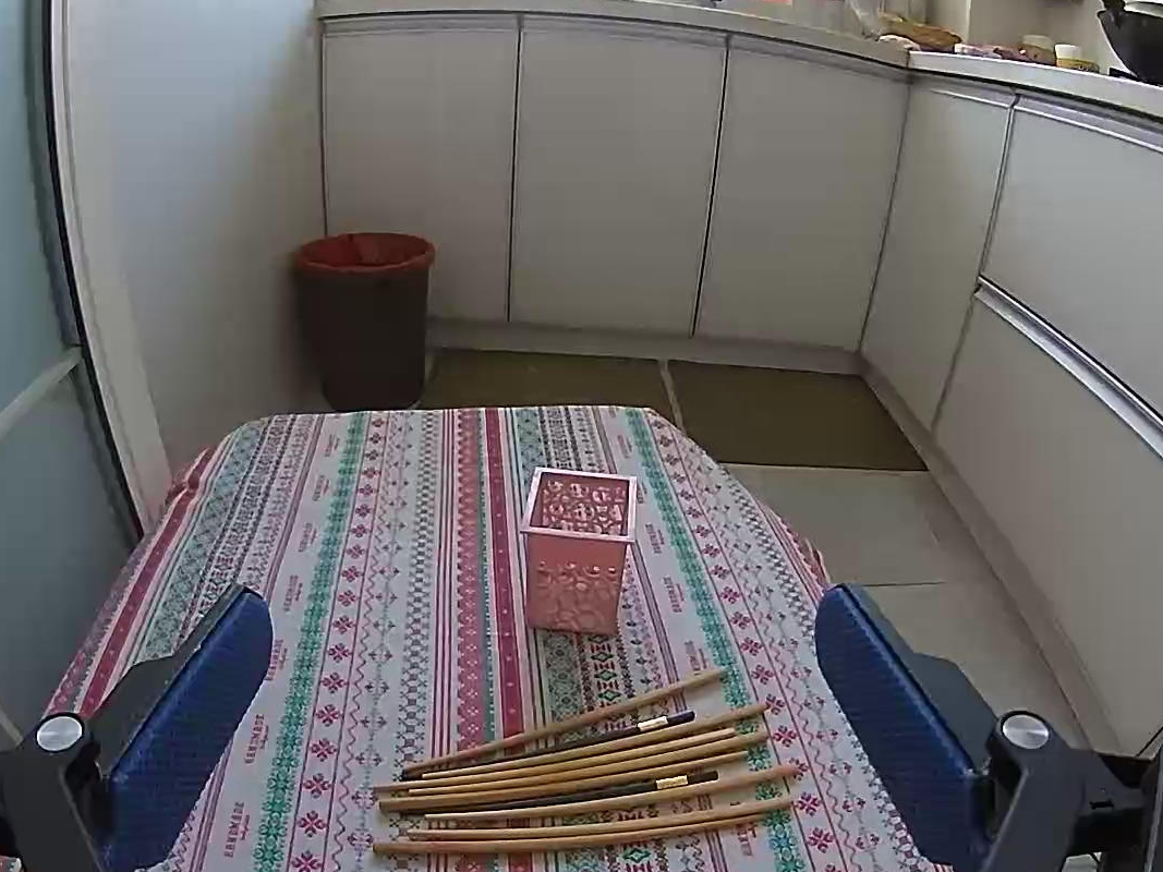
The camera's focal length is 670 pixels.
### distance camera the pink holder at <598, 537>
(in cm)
44.3 cm

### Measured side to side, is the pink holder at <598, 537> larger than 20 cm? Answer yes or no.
no

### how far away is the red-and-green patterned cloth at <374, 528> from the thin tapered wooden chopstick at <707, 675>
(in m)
0.317 m

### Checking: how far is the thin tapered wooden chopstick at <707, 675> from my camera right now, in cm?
45.3 cm

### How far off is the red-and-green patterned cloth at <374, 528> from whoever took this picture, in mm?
589 mm

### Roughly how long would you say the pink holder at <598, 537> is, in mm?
121 mm

